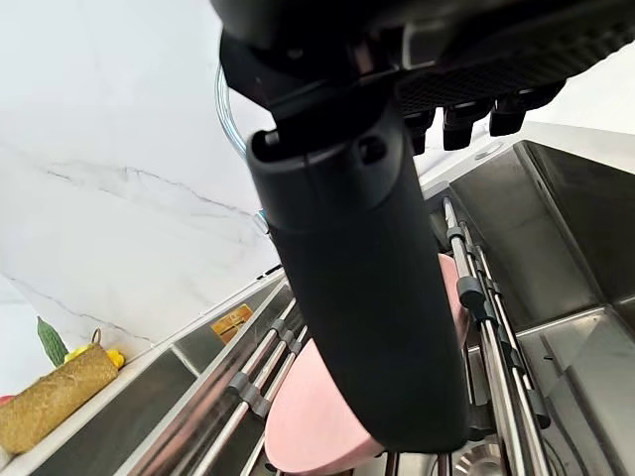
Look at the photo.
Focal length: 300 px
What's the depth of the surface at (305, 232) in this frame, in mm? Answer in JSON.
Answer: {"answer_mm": 49}
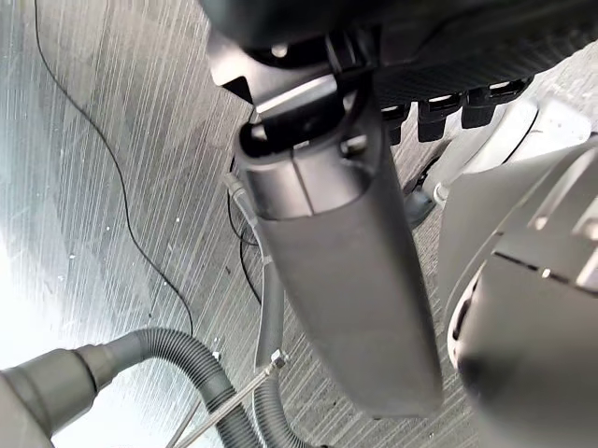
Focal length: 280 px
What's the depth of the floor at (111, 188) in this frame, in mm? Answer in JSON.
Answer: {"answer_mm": 887}
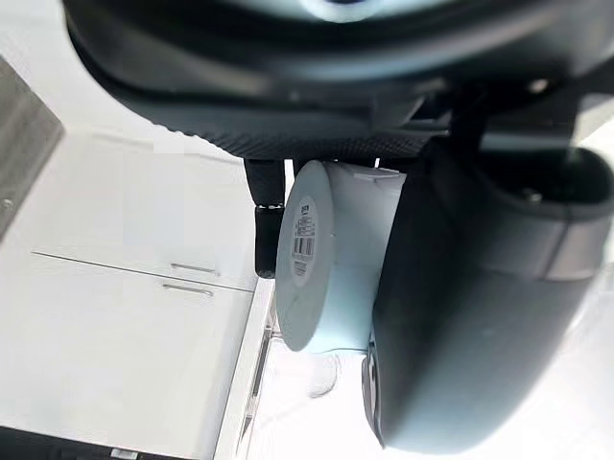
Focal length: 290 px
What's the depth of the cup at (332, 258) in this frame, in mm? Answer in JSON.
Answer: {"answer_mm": 70}
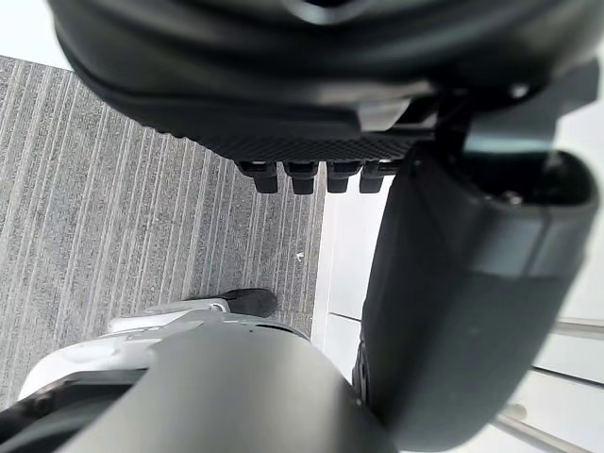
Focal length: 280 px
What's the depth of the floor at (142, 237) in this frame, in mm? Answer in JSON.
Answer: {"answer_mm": 587}
